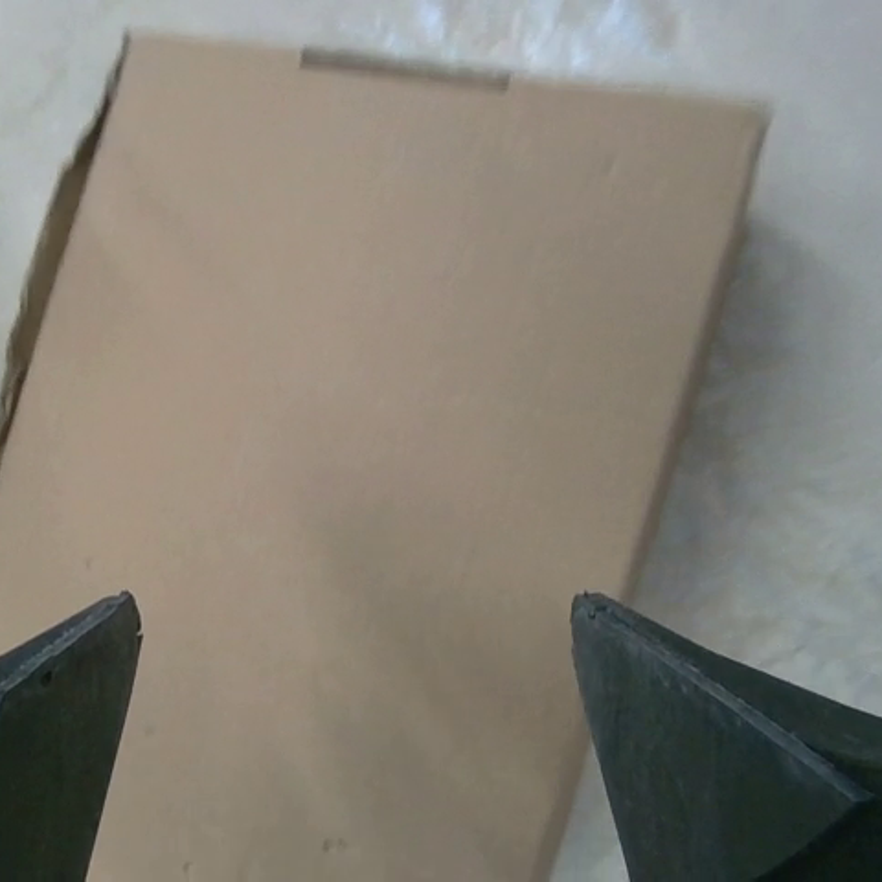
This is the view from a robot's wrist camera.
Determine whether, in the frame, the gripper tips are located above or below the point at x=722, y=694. Above.
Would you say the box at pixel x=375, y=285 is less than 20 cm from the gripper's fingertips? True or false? True.
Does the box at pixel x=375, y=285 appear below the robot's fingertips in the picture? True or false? False.
